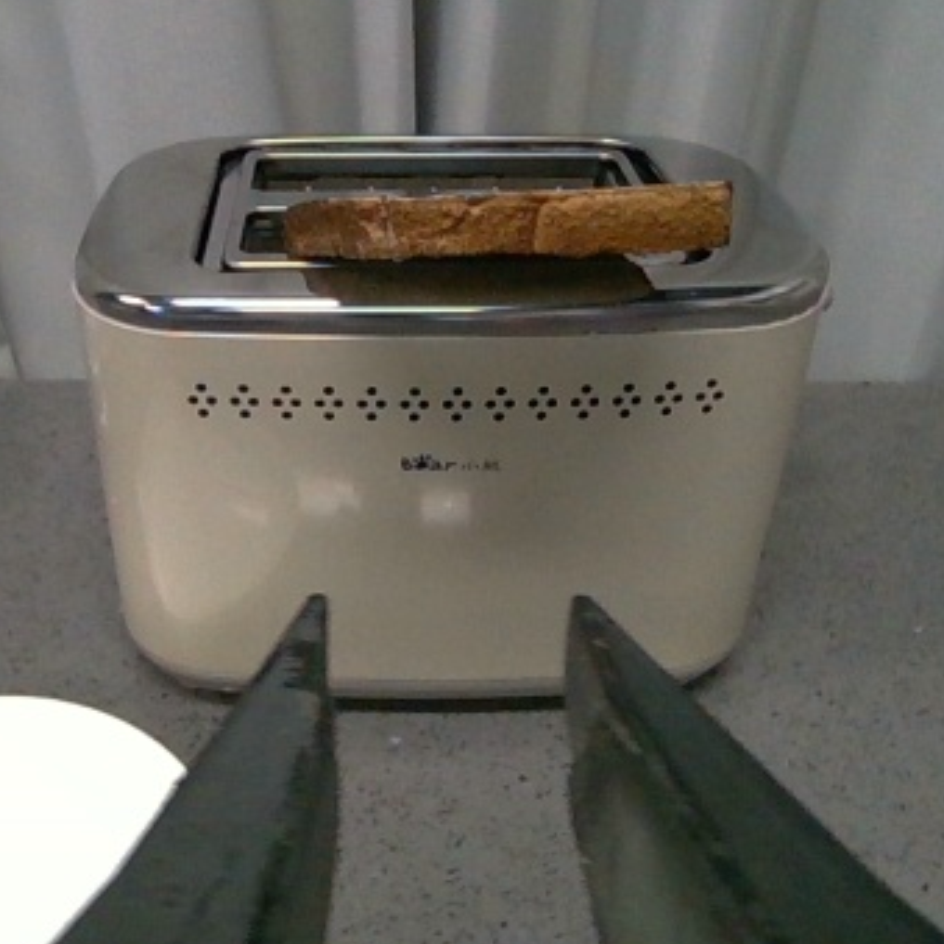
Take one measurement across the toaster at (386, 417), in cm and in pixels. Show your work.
True size ≈ 23.2 cm
Edge pixels: (96, 417), (792, 417)
Apparent size = 792 - 96 = 696 px
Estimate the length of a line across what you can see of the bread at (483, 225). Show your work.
True size ≈ 11.9 cm
Edge pixels: (284, 234), (730, 216)
Apparent size = sqrt((730 - 284)^2 + (234 - 216)^2) = 446 px
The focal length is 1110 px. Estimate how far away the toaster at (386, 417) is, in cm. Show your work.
Depth = focal length * true size / apparent size = 1110 * 23.2 / 696 = 37.0 cm
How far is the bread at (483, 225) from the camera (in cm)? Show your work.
Depth = focal length * true size / apparent size = 1110 * 11.9 / 446 = 29.6 cm
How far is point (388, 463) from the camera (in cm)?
36.0
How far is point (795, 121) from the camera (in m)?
0.628
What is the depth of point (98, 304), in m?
0.350
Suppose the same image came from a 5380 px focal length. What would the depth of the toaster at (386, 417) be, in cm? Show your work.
Depth = focal length * true size / apparent size = 5380 * 23.2 / 696 = 179.3 cm
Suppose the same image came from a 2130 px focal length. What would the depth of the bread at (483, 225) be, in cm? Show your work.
Depth = focal length * true size / apparent size = 2130 * 11.9 / 446 = 56.8 cm
